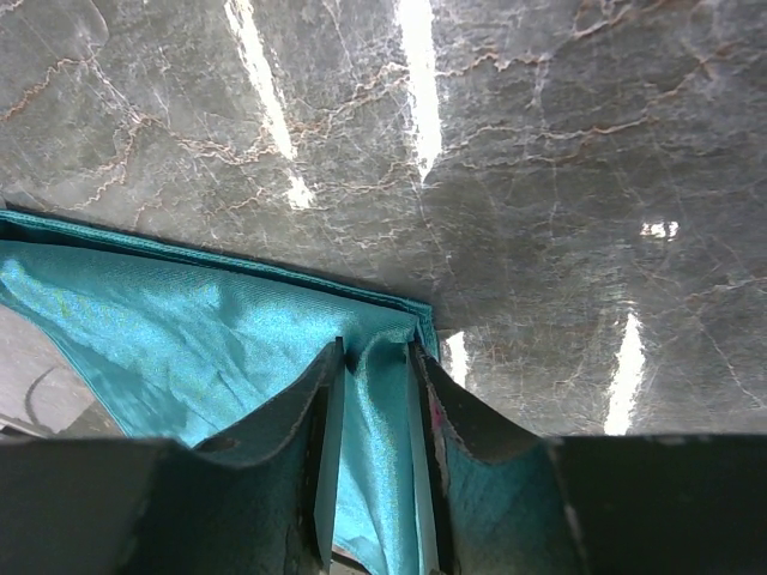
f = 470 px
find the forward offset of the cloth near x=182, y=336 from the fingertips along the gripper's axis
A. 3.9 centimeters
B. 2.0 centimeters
A. 3.9 centimeters
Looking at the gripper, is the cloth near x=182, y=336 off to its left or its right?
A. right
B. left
B. left
